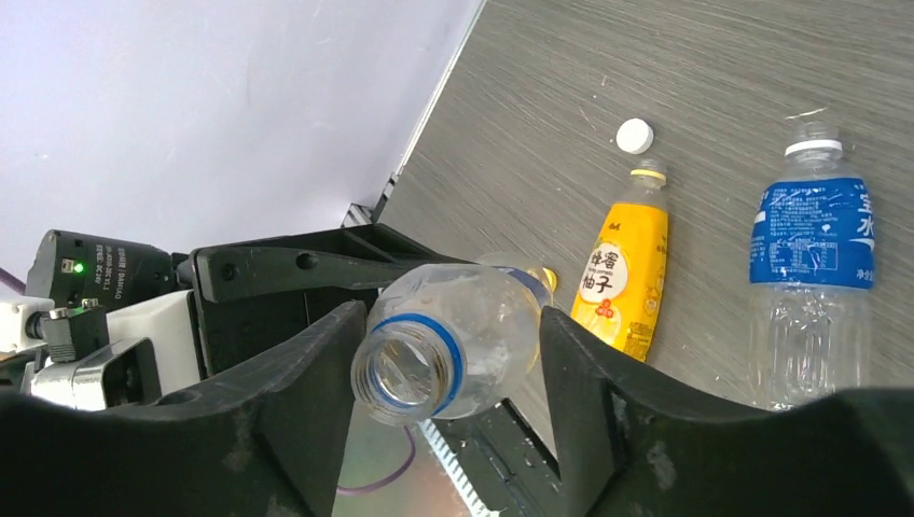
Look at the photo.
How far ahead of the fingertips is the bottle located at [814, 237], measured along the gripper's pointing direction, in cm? 11.5 cm.
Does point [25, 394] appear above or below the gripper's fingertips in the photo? Below.
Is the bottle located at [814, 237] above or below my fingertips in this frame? Above.
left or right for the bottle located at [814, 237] Right.
